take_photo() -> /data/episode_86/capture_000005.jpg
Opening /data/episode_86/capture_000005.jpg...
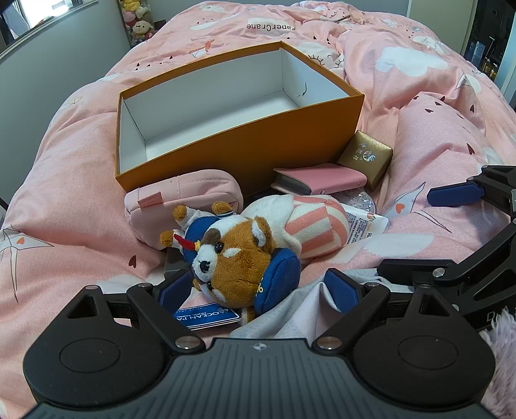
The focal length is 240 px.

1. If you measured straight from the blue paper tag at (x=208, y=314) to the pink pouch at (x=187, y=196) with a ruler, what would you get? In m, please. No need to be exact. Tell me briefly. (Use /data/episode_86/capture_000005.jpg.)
Approximately 0.11 m.
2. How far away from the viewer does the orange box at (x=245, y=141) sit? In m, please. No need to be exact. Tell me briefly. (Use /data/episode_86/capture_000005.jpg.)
Estimated at 0.24 m.
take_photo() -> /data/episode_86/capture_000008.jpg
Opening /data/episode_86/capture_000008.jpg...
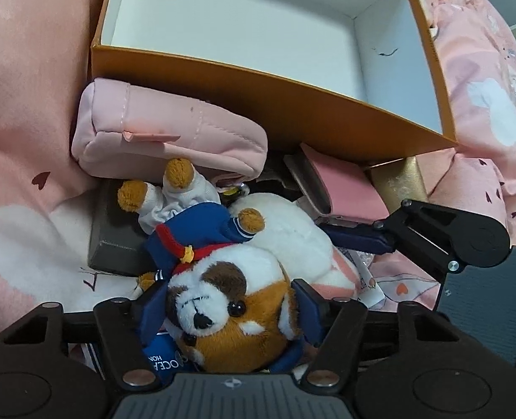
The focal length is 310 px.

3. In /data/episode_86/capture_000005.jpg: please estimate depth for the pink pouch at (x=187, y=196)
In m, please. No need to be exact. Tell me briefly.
Somewhere near 0.21 m.
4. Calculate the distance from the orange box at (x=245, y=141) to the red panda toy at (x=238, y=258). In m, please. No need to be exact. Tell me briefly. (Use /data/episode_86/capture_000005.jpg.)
Approximately 0.13 m.
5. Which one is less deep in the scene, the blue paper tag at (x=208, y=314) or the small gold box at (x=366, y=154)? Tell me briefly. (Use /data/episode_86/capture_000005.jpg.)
The blue paper tag, it seems.
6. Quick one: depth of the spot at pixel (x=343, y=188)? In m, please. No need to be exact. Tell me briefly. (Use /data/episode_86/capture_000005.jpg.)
Close to 0.28 m.
